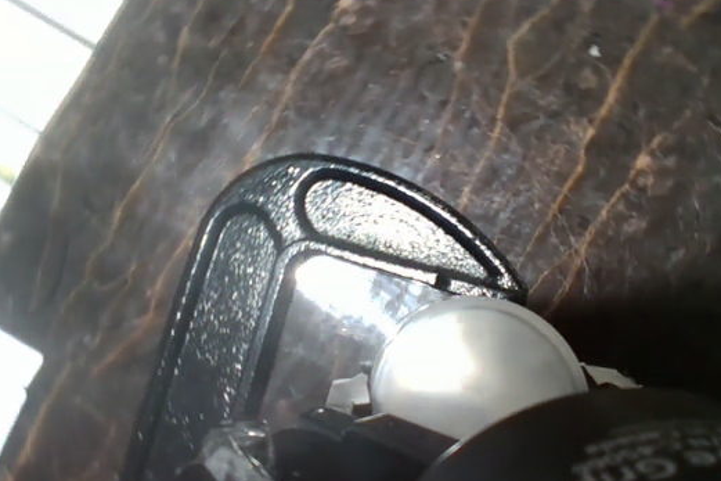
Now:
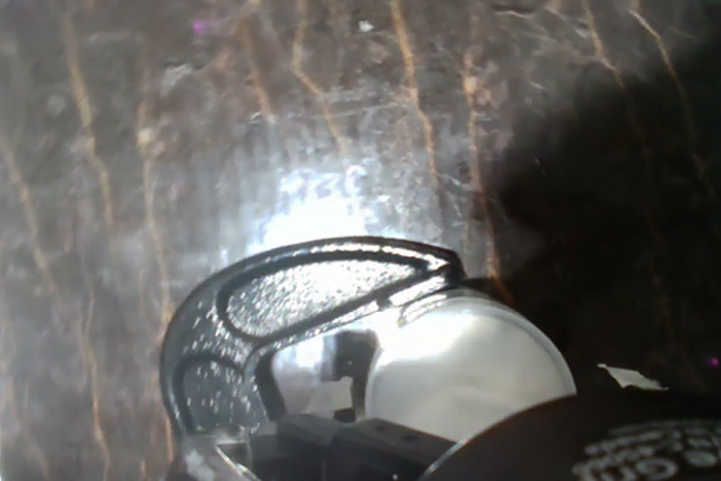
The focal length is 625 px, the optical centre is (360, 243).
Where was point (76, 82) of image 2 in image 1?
out of view
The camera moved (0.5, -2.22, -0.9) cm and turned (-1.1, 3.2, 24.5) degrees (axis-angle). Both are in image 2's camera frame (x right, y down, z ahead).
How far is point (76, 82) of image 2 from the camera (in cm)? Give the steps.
Match in image 1: out of view, so can't triangulate
Estimated depth ≈ 28.7 cm
